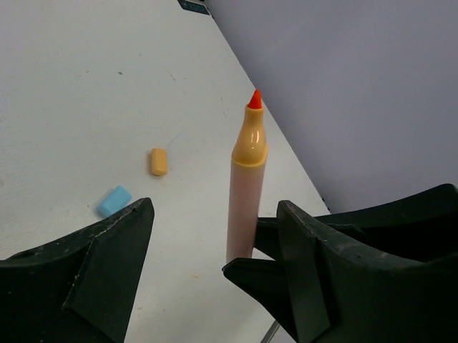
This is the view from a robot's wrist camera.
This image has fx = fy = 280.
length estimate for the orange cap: 0.04 m
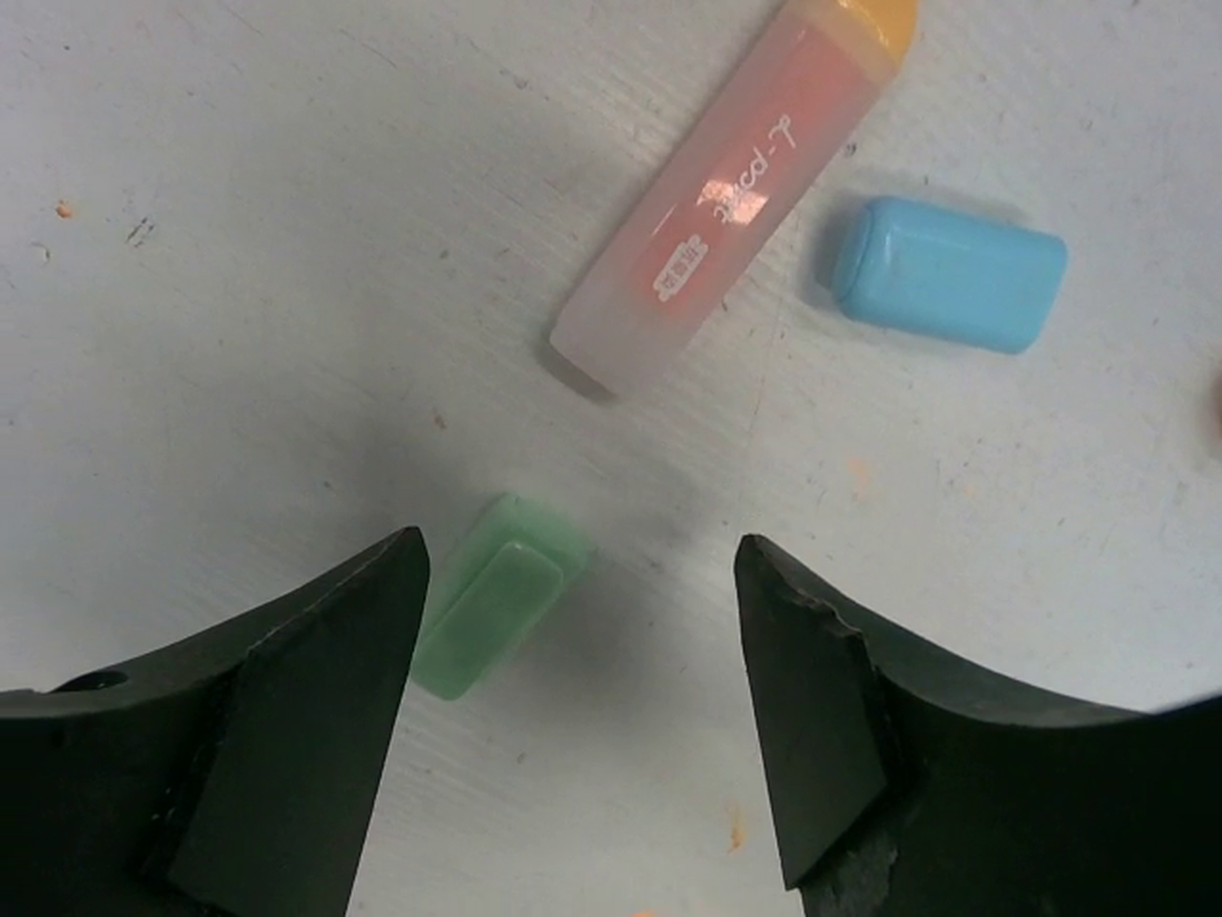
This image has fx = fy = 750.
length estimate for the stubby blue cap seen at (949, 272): 0.04 m
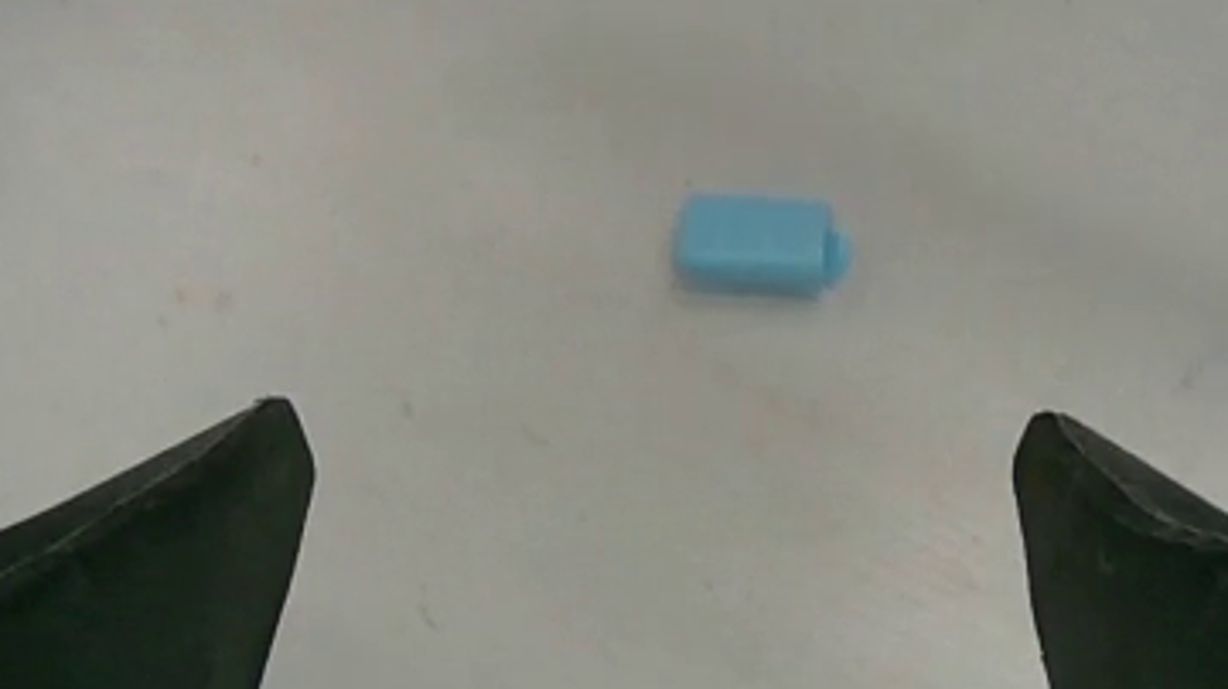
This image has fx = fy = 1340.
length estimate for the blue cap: 0.05 m
